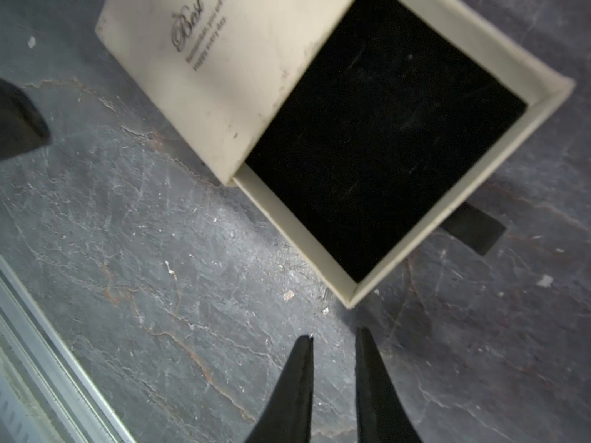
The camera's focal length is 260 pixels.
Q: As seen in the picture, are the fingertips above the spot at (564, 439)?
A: Yes
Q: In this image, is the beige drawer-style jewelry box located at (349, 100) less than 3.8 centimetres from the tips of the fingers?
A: No
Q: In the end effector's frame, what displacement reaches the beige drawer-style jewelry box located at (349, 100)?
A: 0.7 centimetres to the right, 7.8 centimetres up, 4.3 centimetres forward
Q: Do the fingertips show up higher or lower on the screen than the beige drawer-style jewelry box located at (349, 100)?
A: Lower
